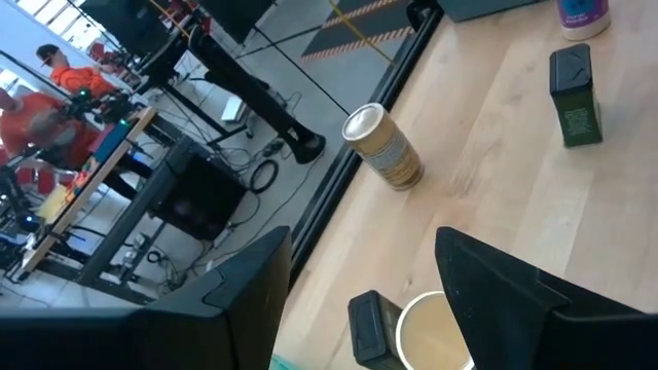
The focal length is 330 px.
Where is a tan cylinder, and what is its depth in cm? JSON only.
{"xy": [373, 135], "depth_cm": 37.7}
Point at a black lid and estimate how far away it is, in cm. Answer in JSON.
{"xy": [572, 80], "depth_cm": 28.7}
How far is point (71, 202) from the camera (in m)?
2.110
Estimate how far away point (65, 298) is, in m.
3.270
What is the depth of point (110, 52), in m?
2.750
